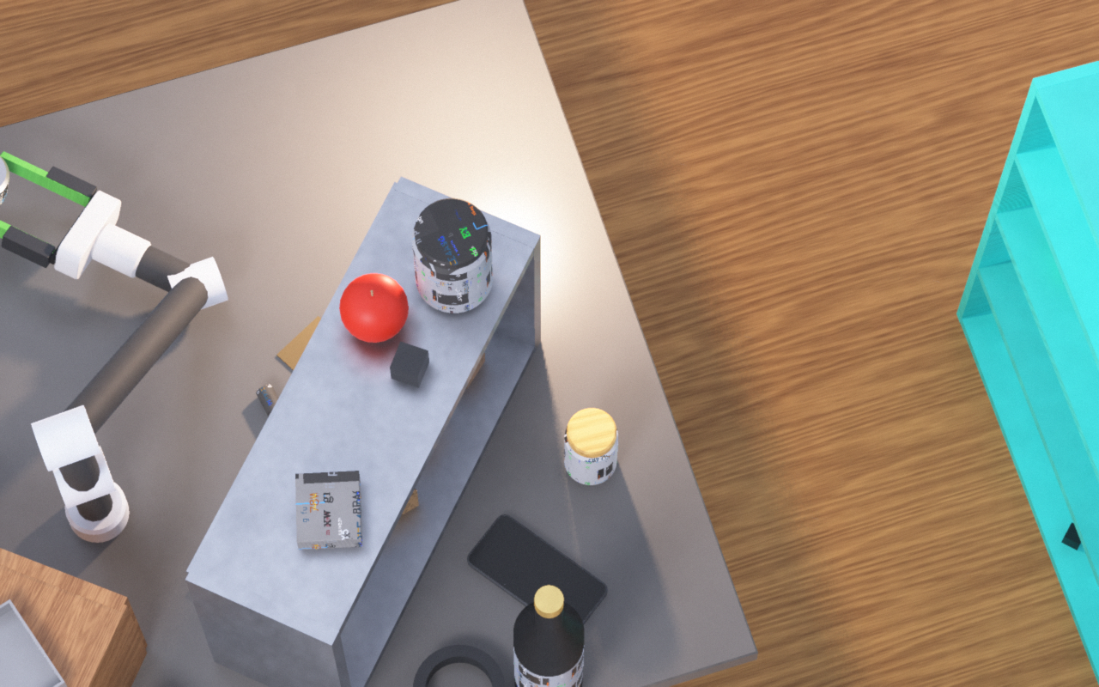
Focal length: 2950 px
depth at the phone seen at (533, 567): 3.35 metres.
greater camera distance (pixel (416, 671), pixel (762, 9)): Pixel (762, 9).
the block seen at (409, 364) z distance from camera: 3.10 metres.
